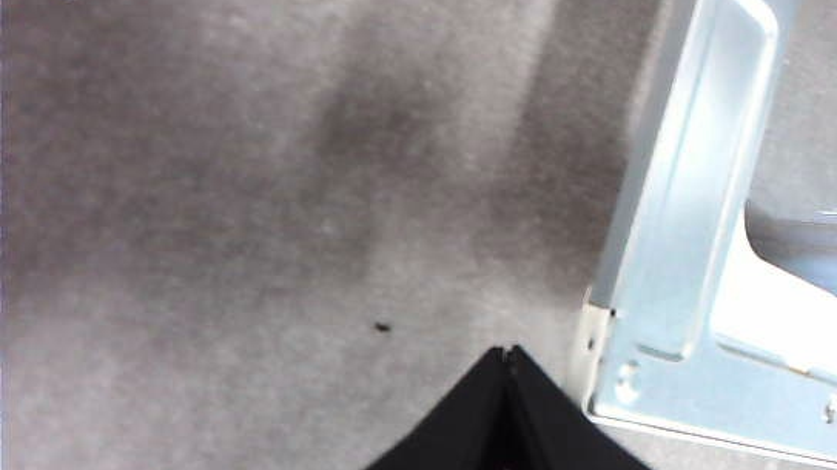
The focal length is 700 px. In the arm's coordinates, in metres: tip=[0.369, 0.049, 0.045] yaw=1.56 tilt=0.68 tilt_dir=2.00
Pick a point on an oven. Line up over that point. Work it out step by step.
Oven: at (723, 242)
Going straight down, the gripper lands at: (414, 354)
Error right in the image ≈ 0.047 m
Error up in the image ≈ 0.025 m
Image right, in the arm's axes = (cos(yaw), sin(yaw)) = (cos(1.56), sin(1.56)) = (0.011, 1.000)
Image up, in the arm's axes = (-sin(yaw), cos(yaw)) = (-1.000, 0.011)
Move = error right × image right + error up × image up = 0.047 × (0.011, 1.000) + 0.025 × (-1.000, 0.011) = (-0.024, 0.047) m
Target = tip + move = (0.369, 0.049) + (-0.024, 0.047) = (0.345, 0.096) m
Length of the move = √((-0.024)² + 0.047²) = 0.053 m
Lined up already (within 0.02 m)? 0.053 ≥ 0.02, so no
